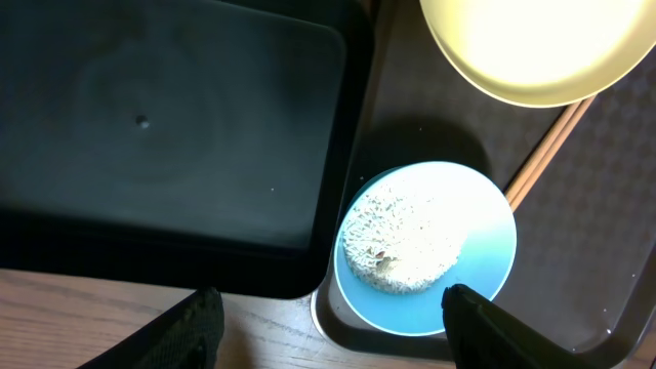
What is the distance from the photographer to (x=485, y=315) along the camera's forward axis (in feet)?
0.231

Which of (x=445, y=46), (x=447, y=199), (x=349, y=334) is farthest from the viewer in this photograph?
(x=349, y=334)

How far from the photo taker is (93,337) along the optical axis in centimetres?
25.5

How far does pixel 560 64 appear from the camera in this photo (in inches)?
9.27

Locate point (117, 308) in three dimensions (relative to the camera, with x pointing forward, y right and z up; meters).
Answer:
(0.251, -0.163, -0.094)

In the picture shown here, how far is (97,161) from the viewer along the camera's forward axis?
0.221 meters

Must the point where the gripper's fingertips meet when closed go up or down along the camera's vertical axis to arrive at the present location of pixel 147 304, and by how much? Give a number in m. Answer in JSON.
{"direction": "down", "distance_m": 0.058}

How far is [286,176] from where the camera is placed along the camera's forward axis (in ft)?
0.779

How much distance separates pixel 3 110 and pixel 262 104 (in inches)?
6.35

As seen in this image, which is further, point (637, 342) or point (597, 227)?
point (637, 342)

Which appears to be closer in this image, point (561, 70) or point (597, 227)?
point (561, 70)

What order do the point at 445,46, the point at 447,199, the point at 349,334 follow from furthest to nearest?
the point at 349,334 → the point at 447,199 → the point at 445,46

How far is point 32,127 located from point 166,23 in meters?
0.110

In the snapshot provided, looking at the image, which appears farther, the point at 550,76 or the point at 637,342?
the point at 637,342

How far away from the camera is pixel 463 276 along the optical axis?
0.246 m

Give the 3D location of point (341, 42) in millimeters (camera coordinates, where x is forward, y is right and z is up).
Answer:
(219, 7, 94)

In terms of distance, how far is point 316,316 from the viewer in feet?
0.833

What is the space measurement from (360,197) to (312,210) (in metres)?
0.054

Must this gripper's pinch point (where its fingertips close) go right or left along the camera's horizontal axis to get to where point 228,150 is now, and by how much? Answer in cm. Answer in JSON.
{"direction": "left", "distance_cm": 7.0}

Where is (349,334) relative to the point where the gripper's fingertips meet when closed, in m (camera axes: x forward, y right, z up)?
(0.175, 0.016, -0.088)

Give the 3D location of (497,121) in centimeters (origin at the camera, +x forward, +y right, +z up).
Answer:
(24.4, 12.3, 4.7)

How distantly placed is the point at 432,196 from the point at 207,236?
0.544 feet

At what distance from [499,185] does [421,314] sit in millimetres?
115

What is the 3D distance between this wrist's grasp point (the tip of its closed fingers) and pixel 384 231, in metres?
0.148

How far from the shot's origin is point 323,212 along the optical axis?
241mm

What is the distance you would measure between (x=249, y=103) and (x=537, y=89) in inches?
7.97

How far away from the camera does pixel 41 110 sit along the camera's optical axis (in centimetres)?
21.0
